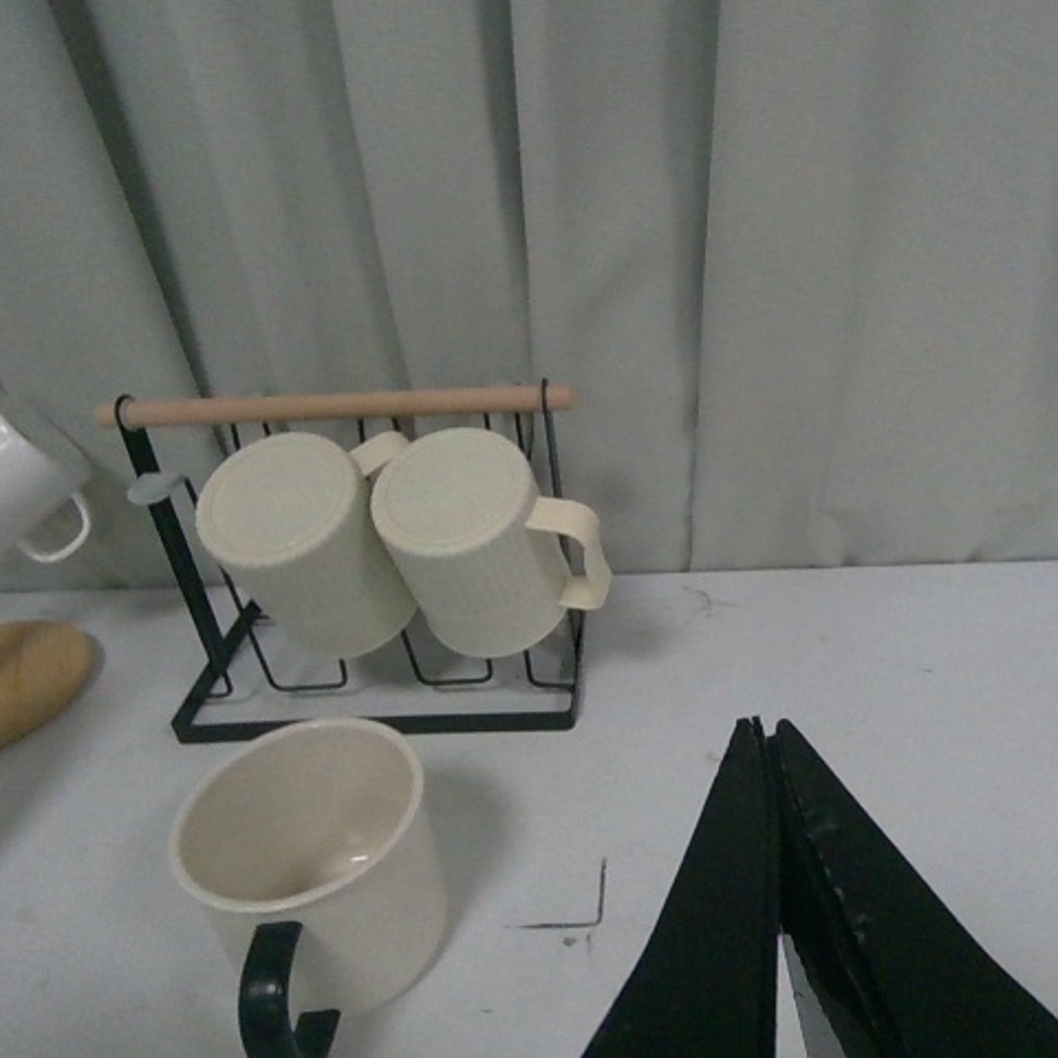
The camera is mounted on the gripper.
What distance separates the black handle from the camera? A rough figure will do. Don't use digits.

two hundred eighty-four millimetres

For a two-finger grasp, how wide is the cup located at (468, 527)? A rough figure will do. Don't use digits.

seventy-eight millimetres

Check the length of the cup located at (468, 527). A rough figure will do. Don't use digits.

one hundred seventeen millimetres

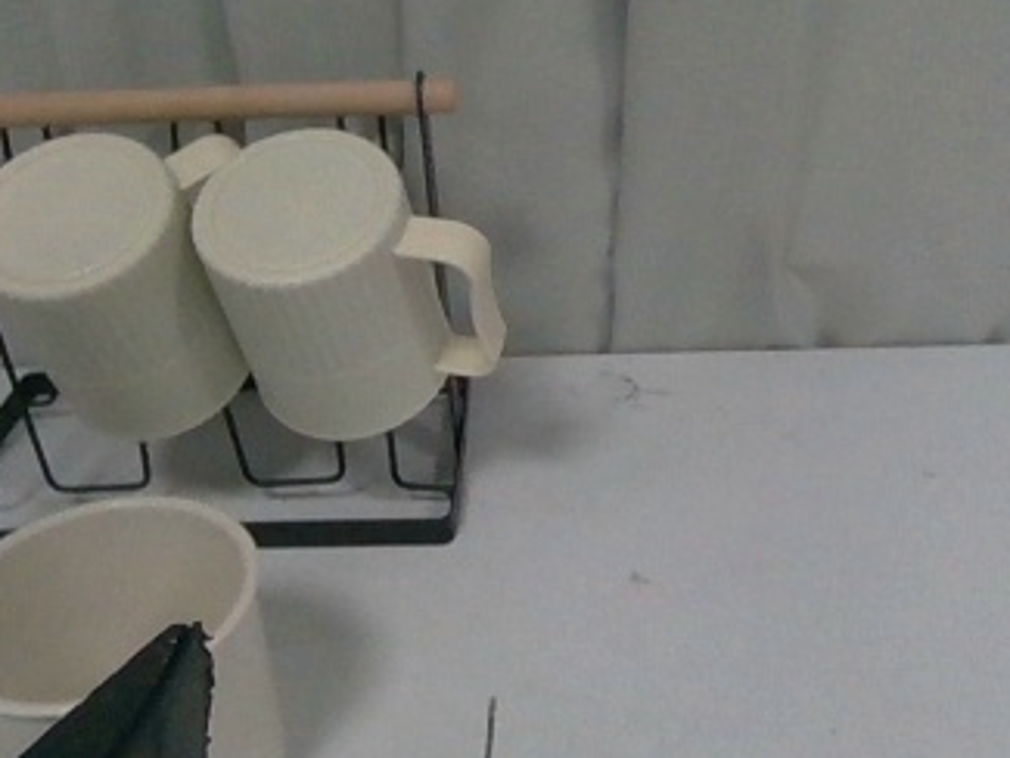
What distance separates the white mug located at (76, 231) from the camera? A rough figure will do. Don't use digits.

four hundred twenty-five millimetres

